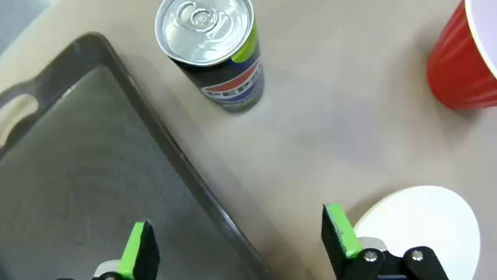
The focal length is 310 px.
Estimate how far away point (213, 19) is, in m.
0.145
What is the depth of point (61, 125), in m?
0.275
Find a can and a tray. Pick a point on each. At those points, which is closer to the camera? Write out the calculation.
Can: pixel (206, 25), depth ≈ 14.5 cm
Tray: pixel (49, 203), depth ≈ 26.0 cm
Compare the depths: 14.5 < 26.0
Closer: can
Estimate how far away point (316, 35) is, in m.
0.253
